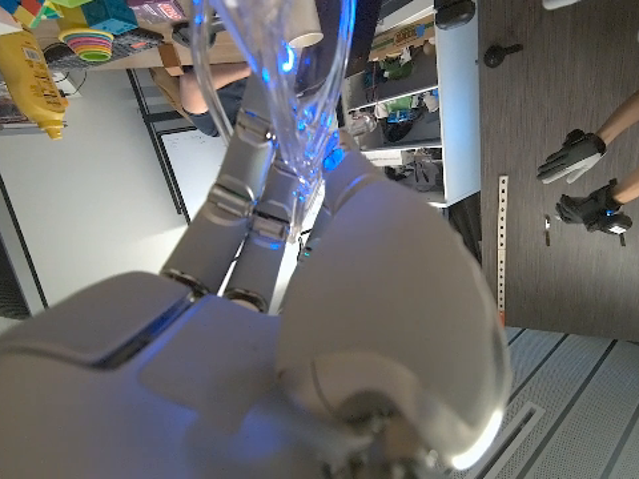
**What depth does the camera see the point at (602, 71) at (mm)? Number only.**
1109

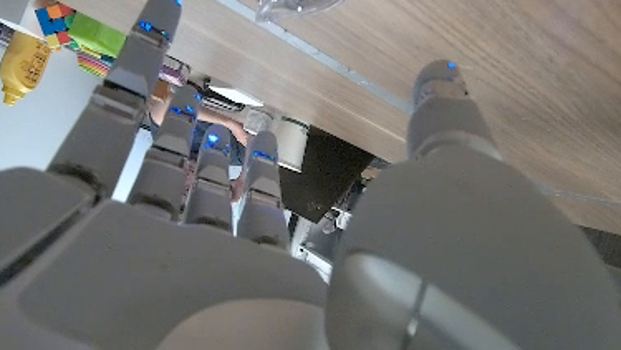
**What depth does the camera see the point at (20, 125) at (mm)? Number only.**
1675

